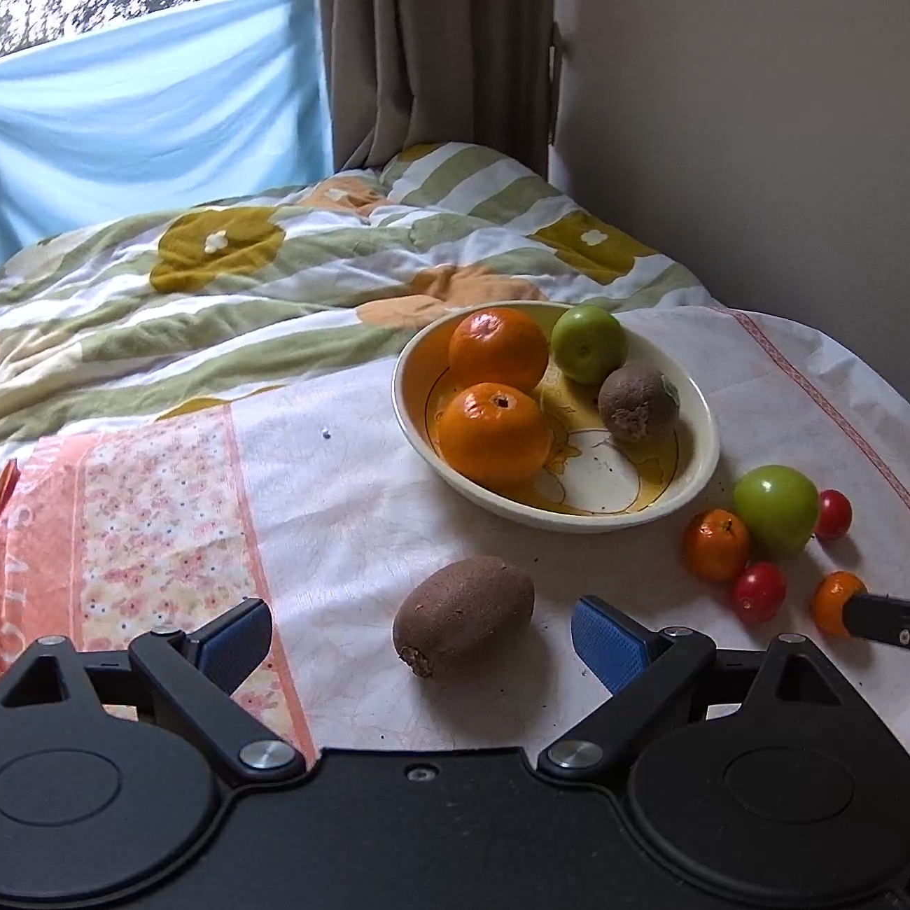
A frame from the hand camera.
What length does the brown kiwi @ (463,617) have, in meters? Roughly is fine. About 0.06 m.
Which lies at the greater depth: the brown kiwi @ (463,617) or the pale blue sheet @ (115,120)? The pale blue sheet, I'd say.
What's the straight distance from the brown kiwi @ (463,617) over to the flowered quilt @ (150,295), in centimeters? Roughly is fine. Best guess: 83 cm.
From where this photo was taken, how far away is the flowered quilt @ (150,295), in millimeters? It's about 765 mm away.
